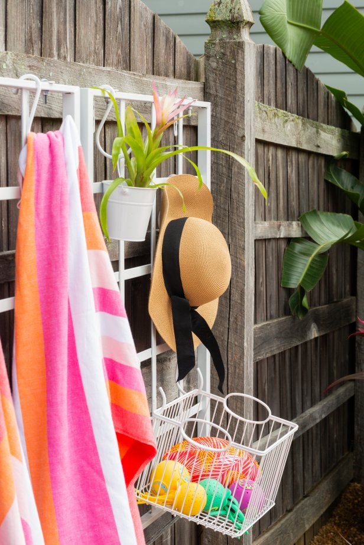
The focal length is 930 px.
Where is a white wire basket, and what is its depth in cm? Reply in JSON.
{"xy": [215, 460], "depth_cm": 197.8}
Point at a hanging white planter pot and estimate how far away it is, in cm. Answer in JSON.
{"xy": [129, 212], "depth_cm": 183.2}
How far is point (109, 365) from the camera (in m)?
1.709
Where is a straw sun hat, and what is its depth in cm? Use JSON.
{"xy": [188, 273], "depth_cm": 197.4}
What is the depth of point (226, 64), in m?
2.305
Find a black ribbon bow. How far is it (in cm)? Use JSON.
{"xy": [184, 309], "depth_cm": 201.1}
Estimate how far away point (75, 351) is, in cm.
162.0
